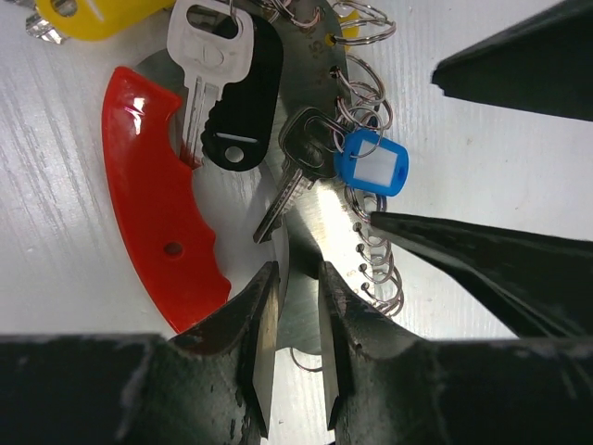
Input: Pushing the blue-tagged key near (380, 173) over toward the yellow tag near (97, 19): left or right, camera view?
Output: left
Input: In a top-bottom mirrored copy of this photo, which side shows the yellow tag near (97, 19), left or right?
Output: left
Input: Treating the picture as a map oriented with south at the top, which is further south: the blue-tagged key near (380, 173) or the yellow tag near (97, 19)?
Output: the yellow tag
